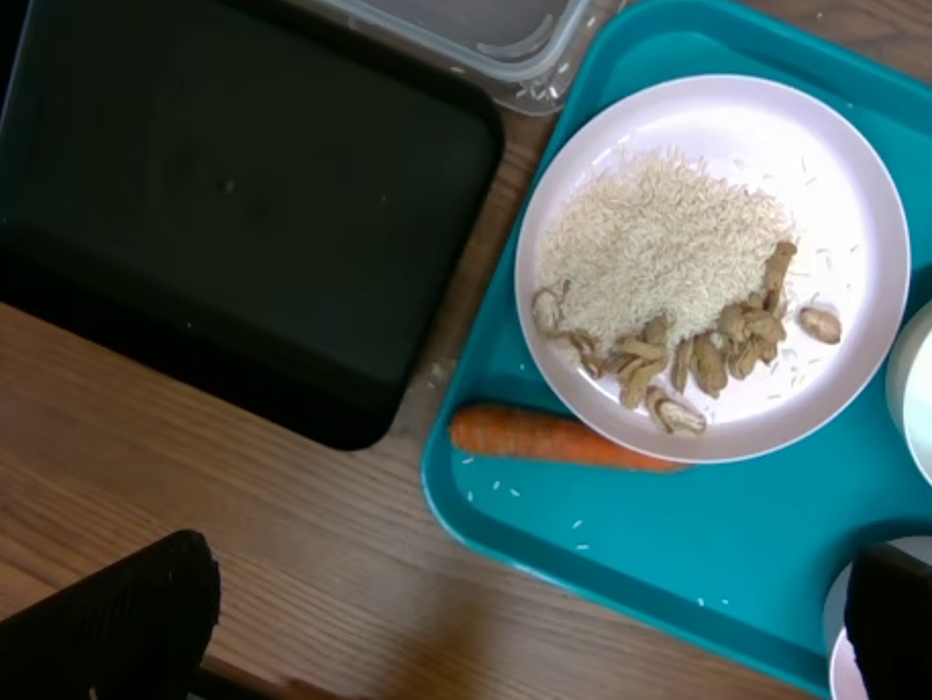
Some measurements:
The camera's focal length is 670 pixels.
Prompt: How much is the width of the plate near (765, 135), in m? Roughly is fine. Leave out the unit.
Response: 0.19

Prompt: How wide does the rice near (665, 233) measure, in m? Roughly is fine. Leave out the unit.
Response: 0.09

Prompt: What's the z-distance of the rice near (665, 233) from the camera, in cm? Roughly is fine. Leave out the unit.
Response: 33

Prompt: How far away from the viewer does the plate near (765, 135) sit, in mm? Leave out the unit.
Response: 312

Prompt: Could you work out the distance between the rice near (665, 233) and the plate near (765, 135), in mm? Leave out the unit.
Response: 65

